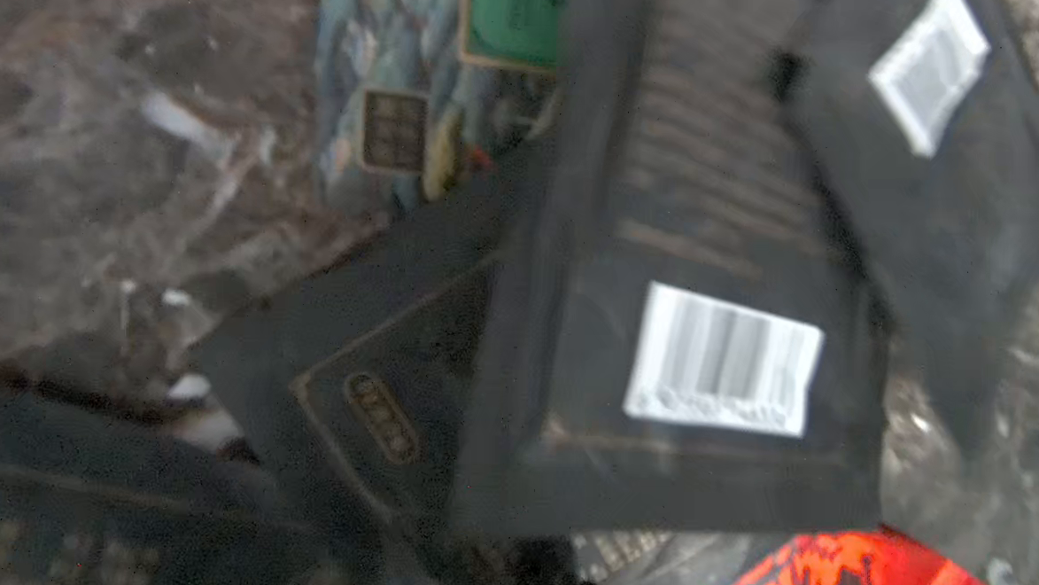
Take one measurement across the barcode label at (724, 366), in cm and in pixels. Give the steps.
True span ~ 1.7 cm
Edges: (712, 425), (738, 305)
Span in the image = sqrt((738 - 712)**2 + (425 - 305)**2) = 123 px
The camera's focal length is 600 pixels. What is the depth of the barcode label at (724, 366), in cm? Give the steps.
Depth = focal length * true span / span in the image = 600 * 1.7 / 123 = 8.3 cm
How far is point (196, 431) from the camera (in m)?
0.083
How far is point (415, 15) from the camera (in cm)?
8.1
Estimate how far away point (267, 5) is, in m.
0.079
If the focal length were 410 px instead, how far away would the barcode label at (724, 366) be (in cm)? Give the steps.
Depth = focal length * true span / span in the image = 410 * 1.7 / 123 = 5.7 cm
